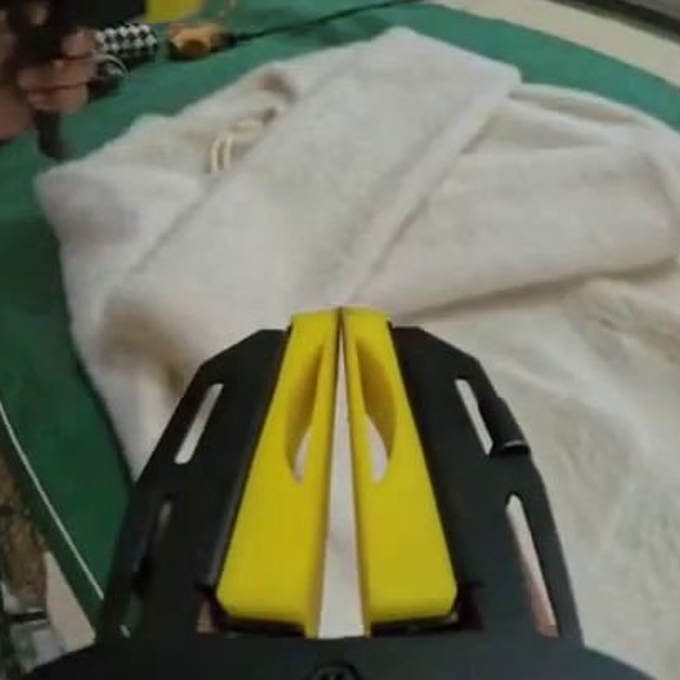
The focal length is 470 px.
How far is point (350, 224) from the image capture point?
347 mm

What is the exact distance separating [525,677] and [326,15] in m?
0.847

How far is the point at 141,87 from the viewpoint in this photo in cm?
63.1

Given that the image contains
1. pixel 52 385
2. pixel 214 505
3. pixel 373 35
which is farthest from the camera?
pixel 373 35

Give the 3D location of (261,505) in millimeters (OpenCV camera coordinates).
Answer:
(-13, 27, 73)

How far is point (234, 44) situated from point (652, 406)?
2.540 ft

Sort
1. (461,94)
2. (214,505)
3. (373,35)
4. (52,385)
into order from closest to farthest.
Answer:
(214,505) < (52,385) < (461,94) < (373,35)

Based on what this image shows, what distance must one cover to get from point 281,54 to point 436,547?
715 millimetres

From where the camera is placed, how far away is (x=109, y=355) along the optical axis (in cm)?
29.5

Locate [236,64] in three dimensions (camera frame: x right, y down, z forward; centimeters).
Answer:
(-15.6, -40.9, 61.9)

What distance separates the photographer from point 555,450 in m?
0.237

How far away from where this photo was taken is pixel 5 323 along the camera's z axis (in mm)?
364

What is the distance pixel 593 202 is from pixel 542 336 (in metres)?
0.145

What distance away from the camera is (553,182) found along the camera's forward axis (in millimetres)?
352

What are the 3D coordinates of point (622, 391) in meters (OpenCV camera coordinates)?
(0.166, 0.031, 0.246)

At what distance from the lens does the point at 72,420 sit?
0.300 m

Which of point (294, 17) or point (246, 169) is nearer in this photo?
point (246, 169)

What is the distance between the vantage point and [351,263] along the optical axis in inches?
12.85

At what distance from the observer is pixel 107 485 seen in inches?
10.78

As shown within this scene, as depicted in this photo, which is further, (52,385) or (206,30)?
(206,30)

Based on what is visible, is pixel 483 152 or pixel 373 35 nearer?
pixel 483 152

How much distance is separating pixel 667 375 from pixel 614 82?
0.415 meters

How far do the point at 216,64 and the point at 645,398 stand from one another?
70.5 centimetres
